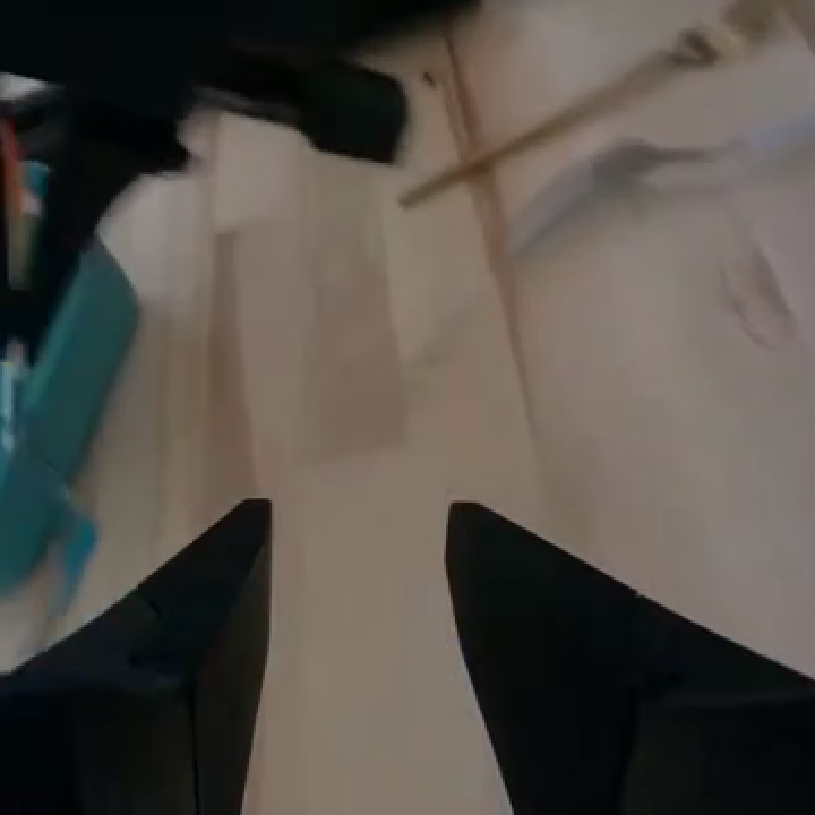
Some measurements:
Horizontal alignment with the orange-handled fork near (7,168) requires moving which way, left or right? left
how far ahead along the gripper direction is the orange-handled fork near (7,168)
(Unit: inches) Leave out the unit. 3.3
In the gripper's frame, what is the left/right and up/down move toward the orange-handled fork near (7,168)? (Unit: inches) left 3.2; up 2.0
